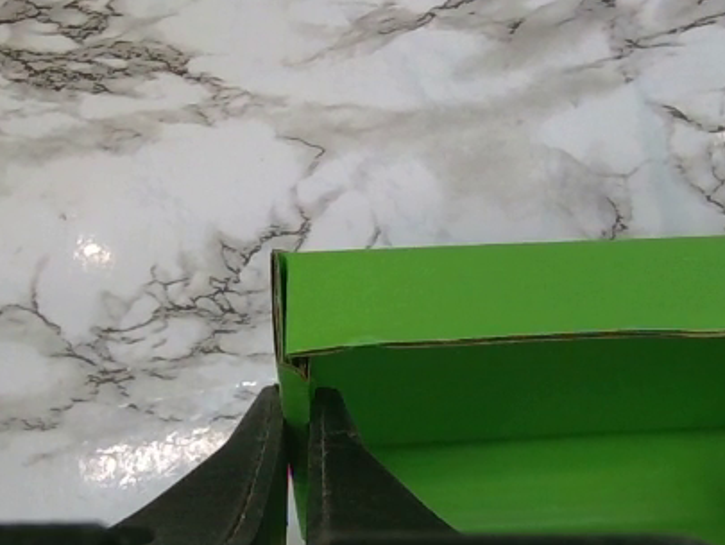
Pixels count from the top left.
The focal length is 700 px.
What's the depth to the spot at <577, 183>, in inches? 9 inches
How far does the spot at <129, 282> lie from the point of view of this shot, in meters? 0.23 meters
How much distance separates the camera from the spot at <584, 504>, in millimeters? 174 millimeters
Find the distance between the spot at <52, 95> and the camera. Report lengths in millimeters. 256 millimeters
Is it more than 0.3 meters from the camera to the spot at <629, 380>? nope
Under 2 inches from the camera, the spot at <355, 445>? nope
